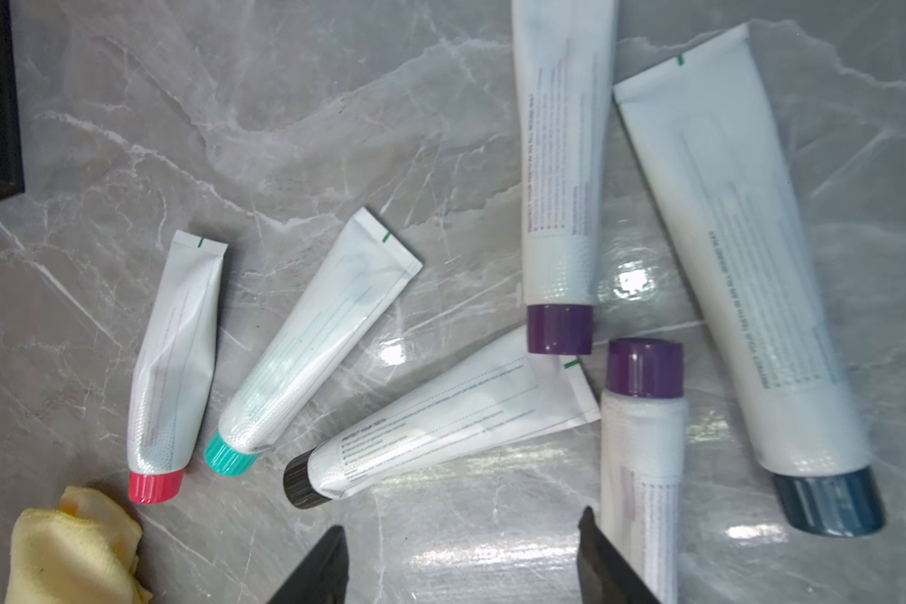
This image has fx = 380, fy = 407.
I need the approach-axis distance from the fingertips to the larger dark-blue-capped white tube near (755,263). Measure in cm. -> Roughly 6.5 cm.
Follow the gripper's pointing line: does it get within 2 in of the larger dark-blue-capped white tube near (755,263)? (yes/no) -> no
